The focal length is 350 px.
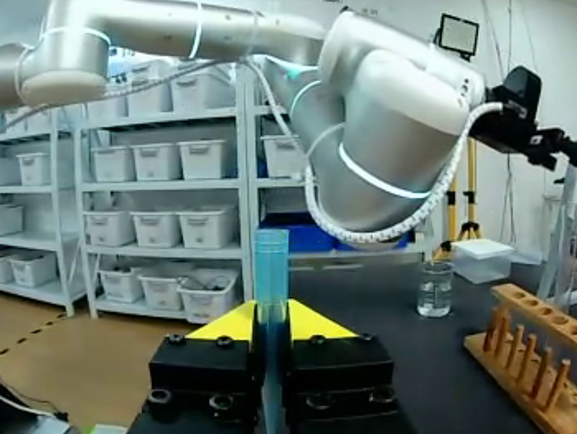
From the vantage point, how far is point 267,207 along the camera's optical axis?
2543mm

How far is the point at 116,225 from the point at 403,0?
2.700 m

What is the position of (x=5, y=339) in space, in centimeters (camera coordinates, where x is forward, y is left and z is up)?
(160.1, 180.5, -86.8)

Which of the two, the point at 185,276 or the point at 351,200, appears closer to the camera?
the point at 351,200

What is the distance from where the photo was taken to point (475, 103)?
329mm

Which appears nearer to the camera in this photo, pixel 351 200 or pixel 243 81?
pixel 351 200

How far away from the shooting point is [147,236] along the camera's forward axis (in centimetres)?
207.3

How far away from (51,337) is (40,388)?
626mm

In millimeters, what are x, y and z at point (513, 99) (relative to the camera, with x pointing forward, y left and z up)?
(336, -273, 131)

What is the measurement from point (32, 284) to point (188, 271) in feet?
4.568

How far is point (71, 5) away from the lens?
0.369 metres

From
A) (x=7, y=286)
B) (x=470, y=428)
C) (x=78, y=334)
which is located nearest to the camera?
(x=470, y=428)

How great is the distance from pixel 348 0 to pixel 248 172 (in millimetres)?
1610

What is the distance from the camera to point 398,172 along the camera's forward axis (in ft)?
0.987

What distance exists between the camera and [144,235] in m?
2.073

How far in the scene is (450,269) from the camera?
0.537 m

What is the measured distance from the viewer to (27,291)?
2.182m
